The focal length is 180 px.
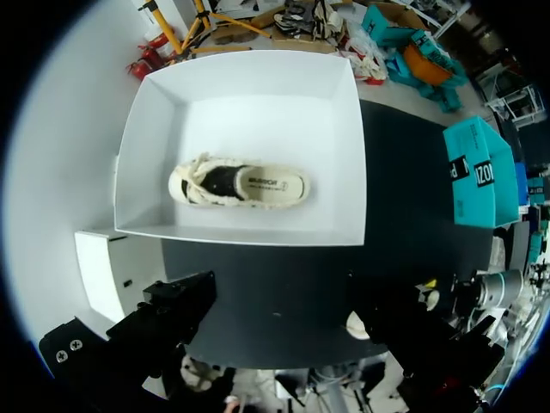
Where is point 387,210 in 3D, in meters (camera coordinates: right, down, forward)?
(0.233, -0.002, 0.348)

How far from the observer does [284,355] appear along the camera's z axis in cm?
35.1

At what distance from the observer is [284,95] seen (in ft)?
1.122

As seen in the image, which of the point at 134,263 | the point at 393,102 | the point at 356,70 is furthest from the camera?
the point at 393,102

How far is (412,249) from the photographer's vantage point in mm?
348

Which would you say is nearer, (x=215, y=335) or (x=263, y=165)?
(x=263, y=165)

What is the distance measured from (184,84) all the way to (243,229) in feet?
1.086

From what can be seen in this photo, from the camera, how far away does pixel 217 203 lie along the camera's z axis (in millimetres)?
253

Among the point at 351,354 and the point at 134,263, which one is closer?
the point at 351,354

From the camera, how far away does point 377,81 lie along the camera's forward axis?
3.358 ft

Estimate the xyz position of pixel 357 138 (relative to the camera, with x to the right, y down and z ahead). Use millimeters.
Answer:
(107, -101, 221)

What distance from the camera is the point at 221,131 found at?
34.3cm

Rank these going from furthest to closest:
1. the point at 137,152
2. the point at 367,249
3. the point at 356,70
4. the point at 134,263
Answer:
the point at 356,70
the point at 134,263
the point at 367,249
the point at 137,152

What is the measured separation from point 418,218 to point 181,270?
0.568 metres

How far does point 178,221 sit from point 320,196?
0.299 metres

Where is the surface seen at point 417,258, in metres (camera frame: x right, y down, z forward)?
(0.343, 0.118, 0.348)

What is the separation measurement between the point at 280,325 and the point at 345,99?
0.470 metres

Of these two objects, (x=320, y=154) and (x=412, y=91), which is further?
(x=412, y=91)

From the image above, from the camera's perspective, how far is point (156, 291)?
65mm

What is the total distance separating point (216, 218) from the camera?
0.346 meters

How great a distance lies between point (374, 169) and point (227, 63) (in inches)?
14.16

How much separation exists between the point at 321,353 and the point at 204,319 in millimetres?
303

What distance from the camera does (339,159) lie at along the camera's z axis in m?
0.305
